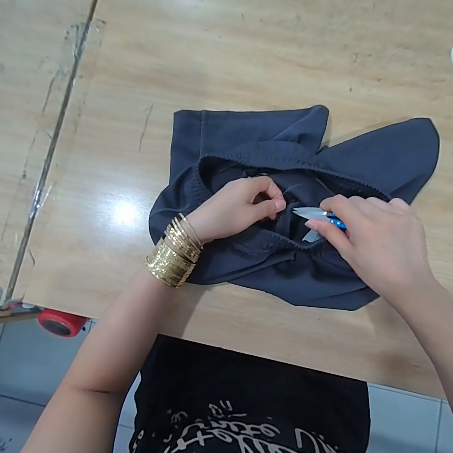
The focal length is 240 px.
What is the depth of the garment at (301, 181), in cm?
31.8
